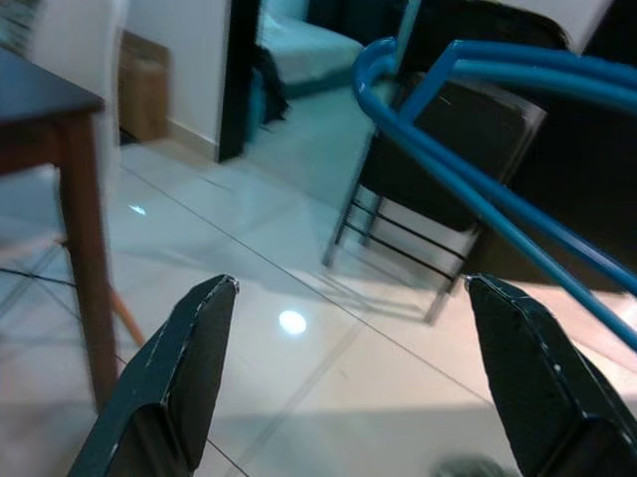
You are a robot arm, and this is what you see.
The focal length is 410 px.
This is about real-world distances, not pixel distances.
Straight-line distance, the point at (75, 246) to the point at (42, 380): 46.8 cm.
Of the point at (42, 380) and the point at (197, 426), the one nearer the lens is the point at (197, 426).
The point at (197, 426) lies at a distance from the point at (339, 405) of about 89.7 cm.
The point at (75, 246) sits 53.2 cm from the camera.
